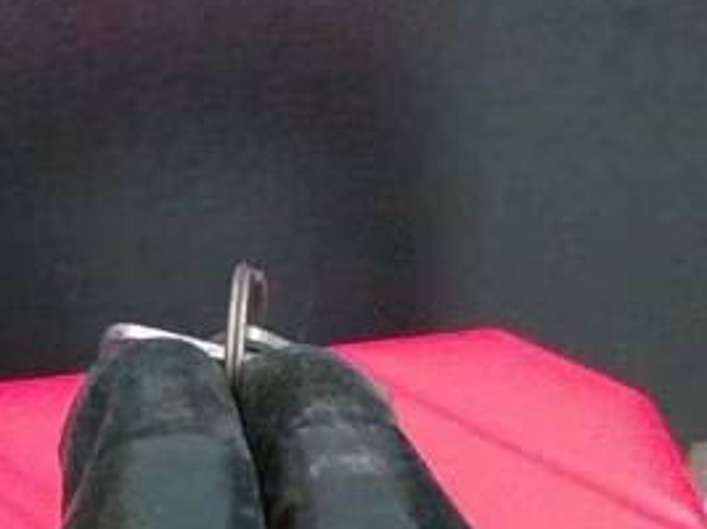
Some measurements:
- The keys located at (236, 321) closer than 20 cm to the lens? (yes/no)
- Yes.
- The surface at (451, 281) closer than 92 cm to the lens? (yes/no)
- Yes.
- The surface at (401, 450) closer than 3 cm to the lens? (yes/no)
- No.
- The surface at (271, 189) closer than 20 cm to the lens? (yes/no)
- No.
